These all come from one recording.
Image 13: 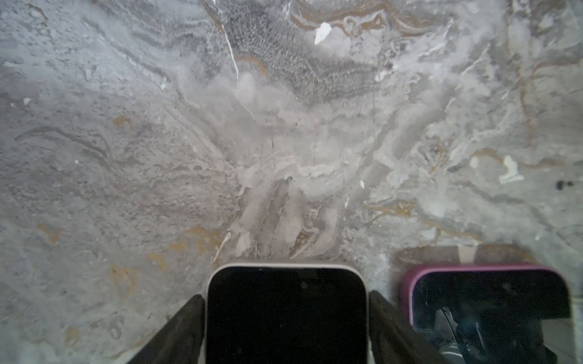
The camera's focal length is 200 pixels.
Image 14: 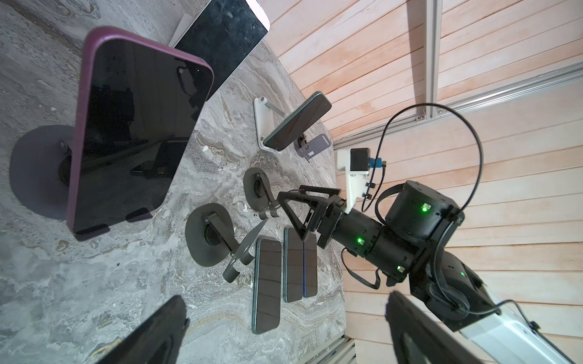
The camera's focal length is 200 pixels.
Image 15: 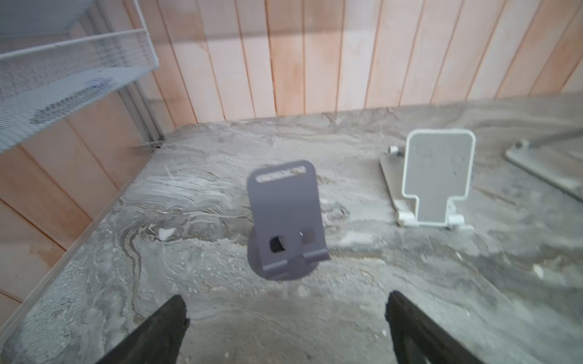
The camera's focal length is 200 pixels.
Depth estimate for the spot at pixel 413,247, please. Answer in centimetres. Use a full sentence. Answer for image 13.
From the lens, the spot at pixel 413,247 is about 10.2 cm away.
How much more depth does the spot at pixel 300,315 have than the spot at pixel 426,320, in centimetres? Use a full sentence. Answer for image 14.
Seen from the camera, the spot at pixel 300,315 lies further off than the spot at pixel 426,320 by about 38.9 cm.
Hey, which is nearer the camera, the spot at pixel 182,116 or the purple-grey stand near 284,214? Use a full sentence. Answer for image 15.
Of the purple-grey stand near 284,214 and the spot at pixel 182,116, the one nearer the lens is the purple-grey stand near 284,214.
